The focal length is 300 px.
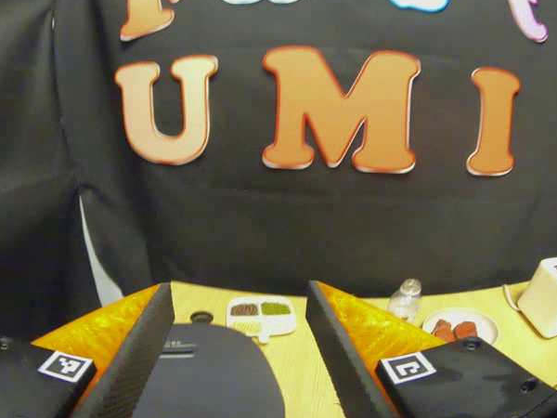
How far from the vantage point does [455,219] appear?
1.950 feet

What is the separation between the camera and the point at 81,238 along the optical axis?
2.954ft

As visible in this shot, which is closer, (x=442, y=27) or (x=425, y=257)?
(x=442, y=27)

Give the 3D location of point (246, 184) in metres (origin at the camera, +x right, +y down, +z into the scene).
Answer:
(-0.075, -0.065, 0.694)

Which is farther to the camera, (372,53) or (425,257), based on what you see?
(425,257)

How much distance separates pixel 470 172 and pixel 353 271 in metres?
0.38

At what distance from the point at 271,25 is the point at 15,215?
2.861ft

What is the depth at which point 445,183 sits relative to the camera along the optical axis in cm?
57.7

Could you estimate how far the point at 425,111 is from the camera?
1.764 feet

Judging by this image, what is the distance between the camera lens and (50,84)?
2.198ft

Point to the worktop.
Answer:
(307,398)

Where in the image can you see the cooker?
(200, 398)

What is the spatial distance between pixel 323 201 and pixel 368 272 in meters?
0.23

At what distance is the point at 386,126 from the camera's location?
56.9 centimetres

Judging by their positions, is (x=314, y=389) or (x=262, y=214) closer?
(x=314, y=389)

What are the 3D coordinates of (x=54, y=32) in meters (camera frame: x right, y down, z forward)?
(-0.755, -0.665, 0.615)

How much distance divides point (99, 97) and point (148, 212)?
0.44m

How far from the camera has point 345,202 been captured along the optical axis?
64.7 centimetres

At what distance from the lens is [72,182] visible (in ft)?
2.67
